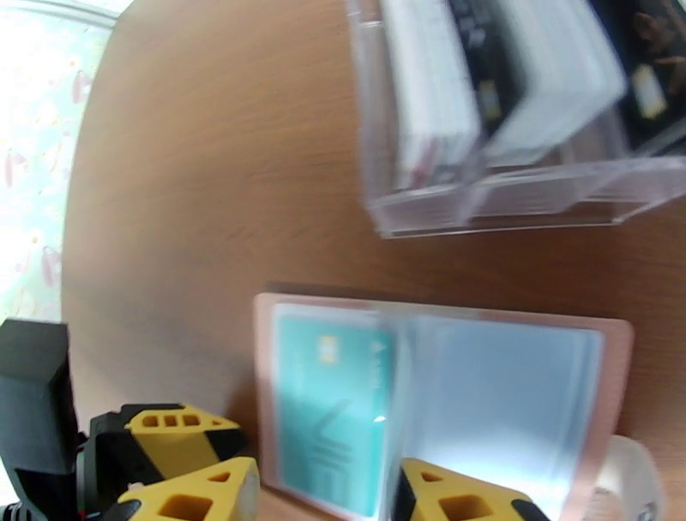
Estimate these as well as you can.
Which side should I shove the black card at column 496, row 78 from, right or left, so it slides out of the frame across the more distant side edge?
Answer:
Right
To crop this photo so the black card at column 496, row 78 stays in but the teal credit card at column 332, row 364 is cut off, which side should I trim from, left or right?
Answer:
Left
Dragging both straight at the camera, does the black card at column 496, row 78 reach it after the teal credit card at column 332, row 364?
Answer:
No
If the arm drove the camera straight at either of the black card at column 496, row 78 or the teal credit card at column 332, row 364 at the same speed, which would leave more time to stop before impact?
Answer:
The teal credit card
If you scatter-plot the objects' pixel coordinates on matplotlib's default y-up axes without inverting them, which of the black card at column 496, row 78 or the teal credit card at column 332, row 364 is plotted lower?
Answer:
The black card
